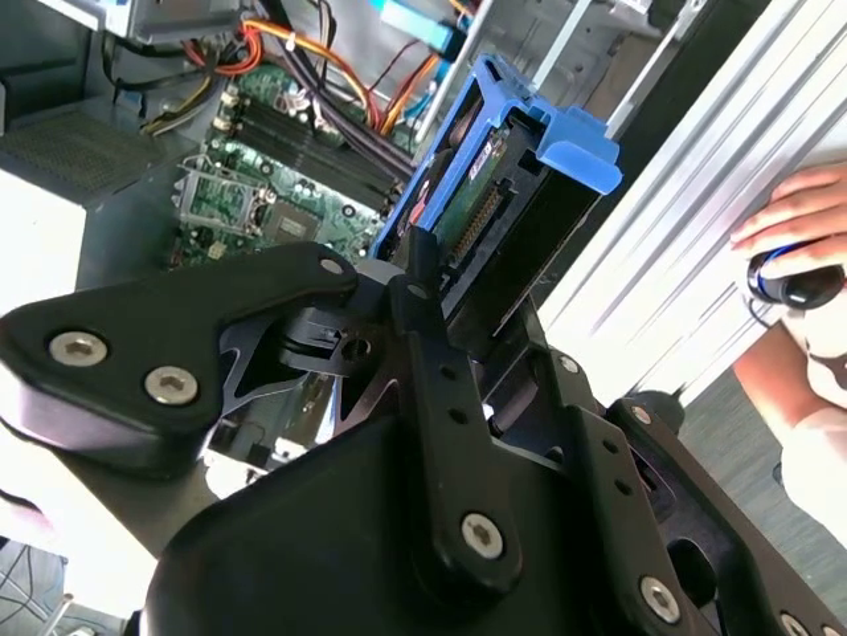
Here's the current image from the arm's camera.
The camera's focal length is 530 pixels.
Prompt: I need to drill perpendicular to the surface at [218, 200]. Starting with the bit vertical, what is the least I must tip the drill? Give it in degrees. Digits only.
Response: 3

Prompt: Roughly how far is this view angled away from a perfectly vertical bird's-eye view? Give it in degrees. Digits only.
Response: 32

